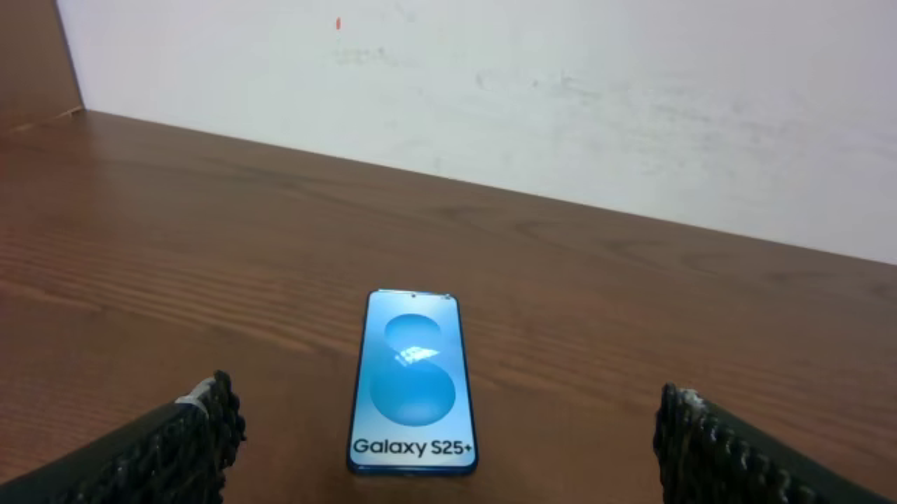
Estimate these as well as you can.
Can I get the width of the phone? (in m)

0.073 m

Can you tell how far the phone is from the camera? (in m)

0.271 m

